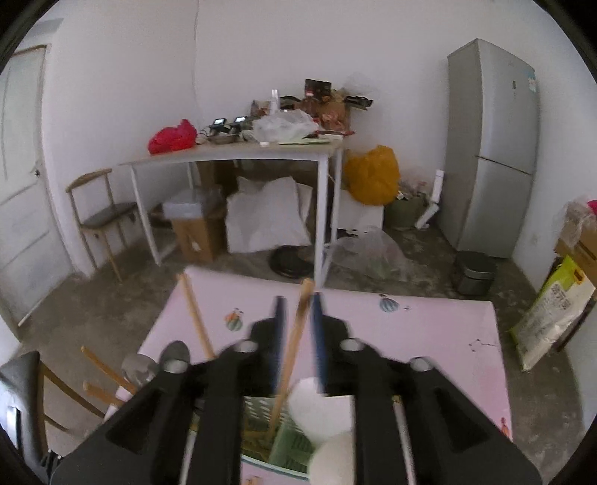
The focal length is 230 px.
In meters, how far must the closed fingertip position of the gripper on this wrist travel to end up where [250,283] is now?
0.403

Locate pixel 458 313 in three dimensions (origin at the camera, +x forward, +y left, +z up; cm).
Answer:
(37.4, -33.1, -13.5)

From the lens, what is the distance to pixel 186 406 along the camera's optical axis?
0.058 meters

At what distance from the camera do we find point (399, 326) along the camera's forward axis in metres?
0.369

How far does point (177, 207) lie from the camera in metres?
1.278

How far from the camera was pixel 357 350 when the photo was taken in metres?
0.078

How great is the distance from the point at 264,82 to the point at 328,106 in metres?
0.727

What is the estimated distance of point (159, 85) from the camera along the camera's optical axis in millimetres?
1514

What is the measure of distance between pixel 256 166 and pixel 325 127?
76.0 centimetres

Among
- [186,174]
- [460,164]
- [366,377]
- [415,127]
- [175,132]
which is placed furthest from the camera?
[186,174]

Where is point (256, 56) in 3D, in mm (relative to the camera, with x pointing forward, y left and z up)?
(1642, 392, 1851)

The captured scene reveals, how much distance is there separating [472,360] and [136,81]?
258.7cm

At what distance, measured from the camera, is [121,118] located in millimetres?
1281

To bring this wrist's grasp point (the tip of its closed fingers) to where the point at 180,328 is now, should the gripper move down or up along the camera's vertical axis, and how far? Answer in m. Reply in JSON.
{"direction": "down", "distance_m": 0.121}

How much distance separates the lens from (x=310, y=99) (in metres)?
1.265

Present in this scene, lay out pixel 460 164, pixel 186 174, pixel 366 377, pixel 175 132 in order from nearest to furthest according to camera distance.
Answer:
pixel 366 377 → pixel 175 132 → pixel 460 164 → pixel 186 174

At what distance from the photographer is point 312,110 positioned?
4.339ft

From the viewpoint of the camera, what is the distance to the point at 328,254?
131.9cm

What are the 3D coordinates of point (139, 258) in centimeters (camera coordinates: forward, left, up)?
(146.5, 119.5, -8.6)

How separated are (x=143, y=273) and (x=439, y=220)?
2389 mm

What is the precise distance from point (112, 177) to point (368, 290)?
2067 mm

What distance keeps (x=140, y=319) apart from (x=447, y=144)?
8.398 ft

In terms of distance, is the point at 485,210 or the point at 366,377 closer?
the point at 366,377

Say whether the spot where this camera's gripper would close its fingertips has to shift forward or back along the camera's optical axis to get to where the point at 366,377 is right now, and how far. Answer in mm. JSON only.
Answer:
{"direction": "back", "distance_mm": 65}

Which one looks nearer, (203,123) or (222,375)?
(222,375)

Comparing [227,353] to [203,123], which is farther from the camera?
[203,123]

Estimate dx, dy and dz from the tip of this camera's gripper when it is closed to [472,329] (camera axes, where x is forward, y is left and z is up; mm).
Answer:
(202, -343, -124)
